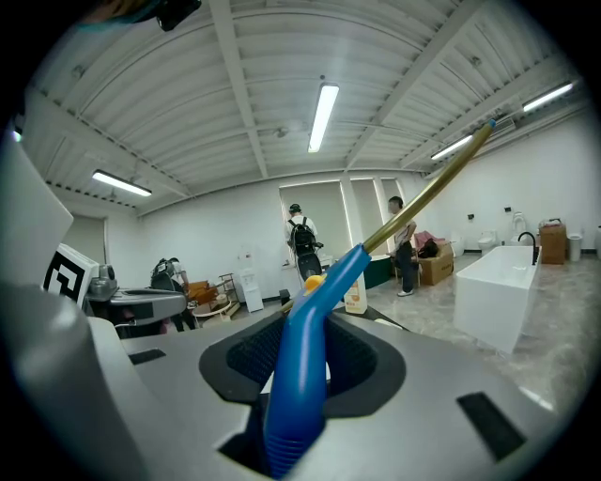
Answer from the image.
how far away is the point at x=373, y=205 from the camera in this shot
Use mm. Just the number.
3656
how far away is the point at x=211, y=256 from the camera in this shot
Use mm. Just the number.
3069
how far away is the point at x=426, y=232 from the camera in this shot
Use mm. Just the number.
3634
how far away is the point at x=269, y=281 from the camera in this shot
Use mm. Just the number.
3198
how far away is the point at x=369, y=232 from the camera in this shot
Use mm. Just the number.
3608
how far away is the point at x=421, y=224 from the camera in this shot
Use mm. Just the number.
3686
